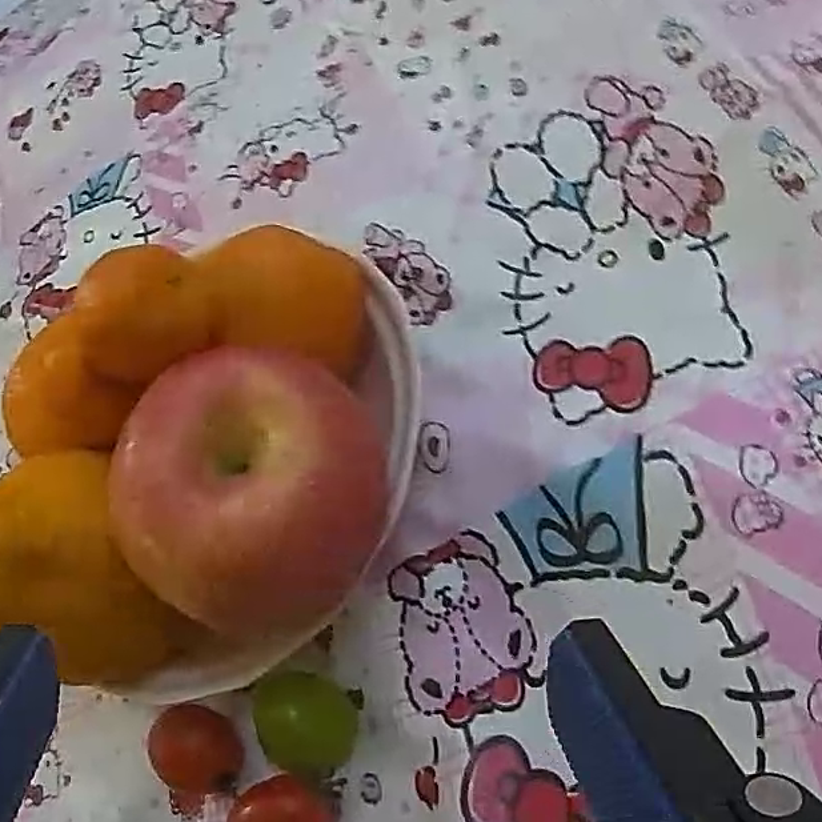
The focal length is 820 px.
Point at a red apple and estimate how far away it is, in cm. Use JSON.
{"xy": [249, 469], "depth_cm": 22.1}
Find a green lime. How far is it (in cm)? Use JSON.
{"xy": [308, 716], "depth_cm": 24.7}
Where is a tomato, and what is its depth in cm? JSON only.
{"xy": [279, 818], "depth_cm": 23.5}
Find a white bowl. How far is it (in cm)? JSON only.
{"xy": [389, 380], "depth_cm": 28.7}
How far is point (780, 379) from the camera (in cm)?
21.3
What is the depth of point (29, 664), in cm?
10.6
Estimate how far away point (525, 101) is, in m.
0.313
